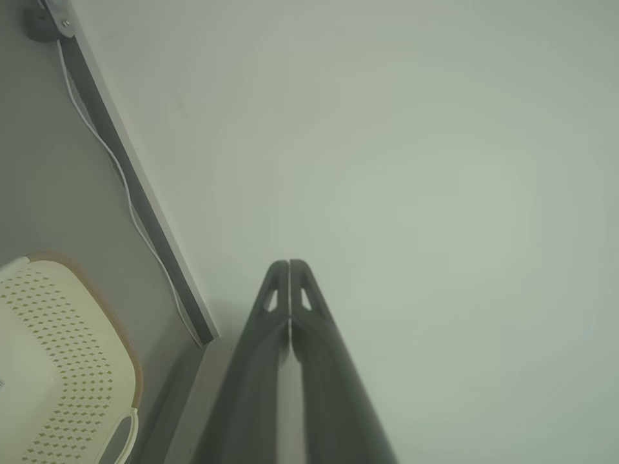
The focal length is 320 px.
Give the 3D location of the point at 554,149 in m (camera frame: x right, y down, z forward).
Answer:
(0.504, -0.169, 0.655)

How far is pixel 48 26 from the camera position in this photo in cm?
54.4

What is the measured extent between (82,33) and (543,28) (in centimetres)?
87.0

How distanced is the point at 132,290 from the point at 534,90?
0.950m

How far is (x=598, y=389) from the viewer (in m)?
0.953

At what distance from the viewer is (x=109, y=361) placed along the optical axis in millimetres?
477

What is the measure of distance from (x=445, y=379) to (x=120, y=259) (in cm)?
101.7

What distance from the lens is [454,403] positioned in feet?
3.452

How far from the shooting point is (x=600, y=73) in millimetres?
587

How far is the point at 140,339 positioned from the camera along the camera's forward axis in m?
0.715

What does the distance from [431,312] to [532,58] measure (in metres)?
0.621

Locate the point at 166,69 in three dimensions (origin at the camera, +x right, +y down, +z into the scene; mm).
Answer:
(-291, -333, 633)

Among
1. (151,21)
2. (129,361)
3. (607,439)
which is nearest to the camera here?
(129,361)

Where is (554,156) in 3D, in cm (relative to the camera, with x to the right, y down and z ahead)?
(50.8, -15.7, 66.2)

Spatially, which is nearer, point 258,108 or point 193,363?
point 258,108

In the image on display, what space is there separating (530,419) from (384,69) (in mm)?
1229

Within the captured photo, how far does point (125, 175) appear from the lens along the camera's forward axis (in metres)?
0.736

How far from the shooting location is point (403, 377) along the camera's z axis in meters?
1.017

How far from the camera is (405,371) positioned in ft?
3.283

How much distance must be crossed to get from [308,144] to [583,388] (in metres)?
1.134

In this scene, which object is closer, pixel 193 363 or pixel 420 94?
pixel 420 94

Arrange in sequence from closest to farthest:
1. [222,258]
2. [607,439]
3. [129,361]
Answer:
[129,361]
[222,258]
[607,439]

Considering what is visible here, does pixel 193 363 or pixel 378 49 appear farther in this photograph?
pixel 193 363
